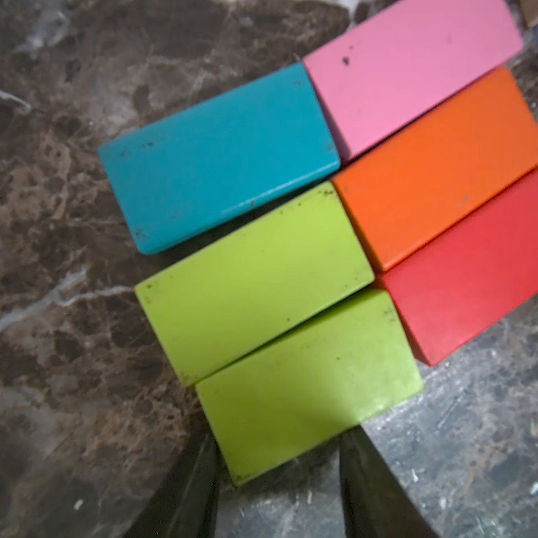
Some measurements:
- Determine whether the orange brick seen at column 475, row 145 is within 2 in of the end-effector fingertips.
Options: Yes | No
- No
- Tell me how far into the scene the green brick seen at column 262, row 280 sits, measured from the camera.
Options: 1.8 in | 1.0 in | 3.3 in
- 3.3 in
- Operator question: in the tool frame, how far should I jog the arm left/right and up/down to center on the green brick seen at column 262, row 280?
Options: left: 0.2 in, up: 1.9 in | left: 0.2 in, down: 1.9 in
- left: 0.2 in, up: 1.9 in
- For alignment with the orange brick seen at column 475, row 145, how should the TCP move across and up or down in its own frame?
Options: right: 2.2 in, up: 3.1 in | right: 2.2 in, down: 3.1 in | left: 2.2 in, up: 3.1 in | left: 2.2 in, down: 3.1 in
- right: 2.2 in, up: 3.1 in
